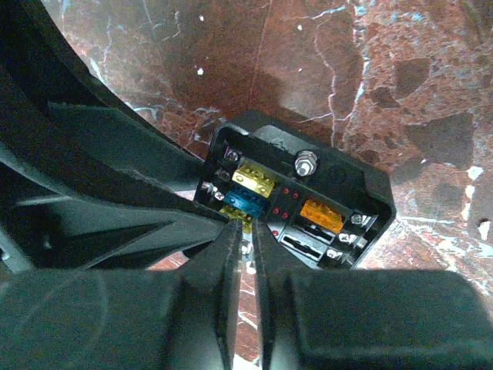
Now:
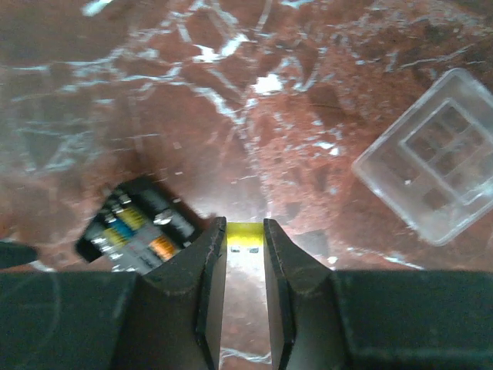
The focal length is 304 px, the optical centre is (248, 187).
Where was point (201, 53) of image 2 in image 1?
out of view
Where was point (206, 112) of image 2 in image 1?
out of view
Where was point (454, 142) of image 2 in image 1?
out of view
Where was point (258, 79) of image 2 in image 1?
out of view
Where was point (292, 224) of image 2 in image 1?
[404, 106]
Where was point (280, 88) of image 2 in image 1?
out of view
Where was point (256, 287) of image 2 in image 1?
hidden
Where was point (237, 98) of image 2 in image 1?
out of view
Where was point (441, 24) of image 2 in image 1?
out of view
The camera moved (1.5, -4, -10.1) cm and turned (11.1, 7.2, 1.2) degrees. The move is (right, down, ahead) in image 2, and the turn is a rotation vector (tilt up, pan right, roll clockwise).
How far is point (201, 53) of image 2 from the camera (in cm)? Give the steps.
Same point in image 1: out of view, so can't triangulate
Depth ~ 22.8 cm
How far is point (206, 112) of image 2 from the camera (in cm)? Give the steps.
Same point in image 1: out of view, so can't triangulate
Depth ~ 23.8 cm
